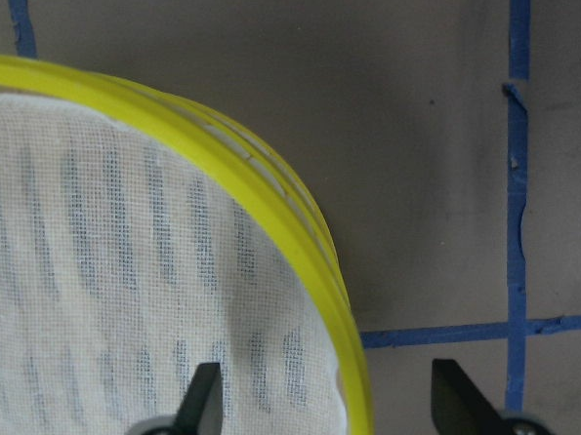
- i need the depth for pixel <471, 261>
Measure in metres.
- Depth: 0.244 m.
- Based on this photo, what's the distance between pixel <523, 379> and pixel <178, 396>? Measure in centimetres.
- My estimate is 19.9 cm.
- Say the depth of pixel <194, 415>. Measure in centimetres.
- Somewhere near 11.8 cm.
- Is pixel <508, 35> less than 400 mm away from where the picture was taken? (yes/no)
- Yes.
